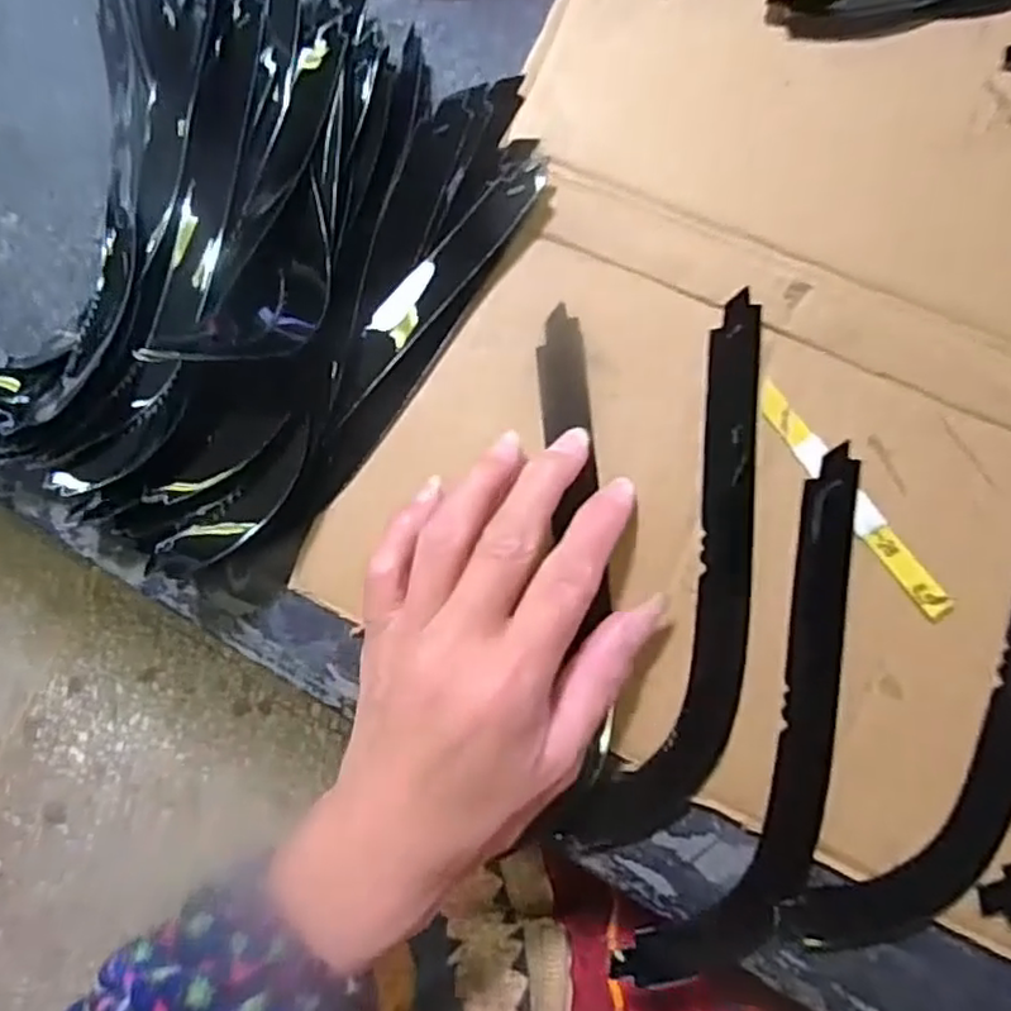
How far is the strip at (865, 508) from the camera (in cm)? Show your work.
Opposite edges: (760, 386), (943, 618)
Actual span ≈ 10.4 cm
Span in pixels = sqrt((943 - 760)^2 + (618 - 386)^2) = 295 px
Focal length ≈ 800 px
Depth = focal length * actual span / span in pixels = 800 * 10.4 / 295 = 28.2 cm
